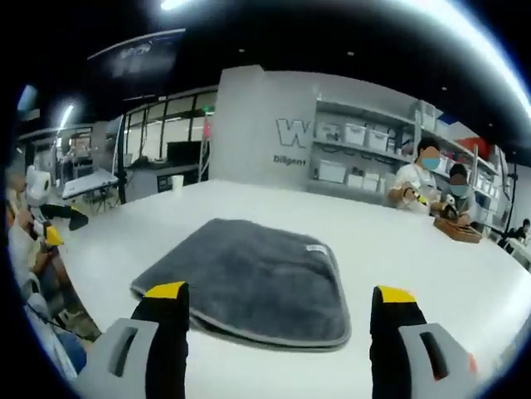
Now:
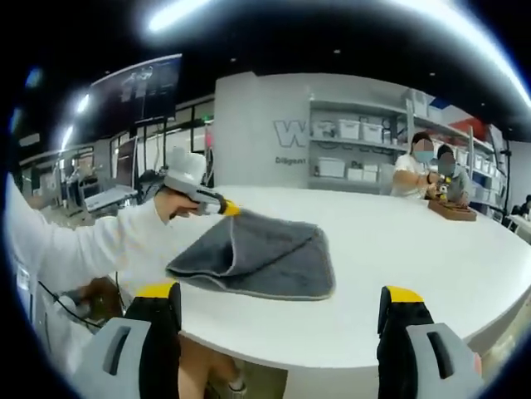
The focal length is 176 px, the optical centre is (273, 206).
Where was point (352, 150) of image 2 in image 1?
[353, 156]
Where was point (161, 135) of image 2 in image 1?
[160, 123]
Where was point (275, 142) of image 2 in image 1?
[275, 140]
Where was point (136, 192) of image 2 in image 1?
[117, 179]
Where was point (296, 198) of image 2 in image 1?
[296, 202]
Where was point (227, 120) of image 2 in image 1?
[229, 112]
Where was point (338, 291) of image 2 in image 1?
[352, 337]
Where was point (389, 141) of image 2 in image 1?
[393, 151]
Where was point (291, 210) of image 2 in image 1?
[291, 217]
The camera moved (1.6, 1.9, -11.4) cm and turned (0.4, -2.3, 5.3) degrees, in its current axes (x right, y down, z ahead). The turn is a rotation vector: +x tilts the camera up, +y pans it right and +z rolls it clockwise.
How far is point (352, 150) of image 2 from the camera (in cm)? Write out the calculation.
In image 1: (353, 156)
Lens distortion: too large to triangulate
Depth by eye ≈ 260.1 cm
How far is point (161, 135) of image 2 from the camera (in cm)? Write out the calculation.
In image 1: (160, 123)
Lens distortion: too large to triangulate
Depth by eye ≈ 365.3 cm
